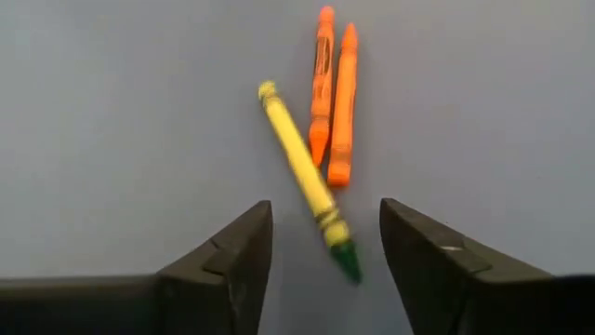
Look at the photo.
**Question:** Please estimate the real-world length of the yellow-green crayon at pixel (331, 222), taking its longest visible dimension. (Unit: millimeters) Roughly is fine.
**Answer:** approx. 93 mm

**Question:** What depth does the camera see the orange crayon at pixel (341, 140) at in millimeters? Roughly is fine.
**Answer:** approx. 124 mm

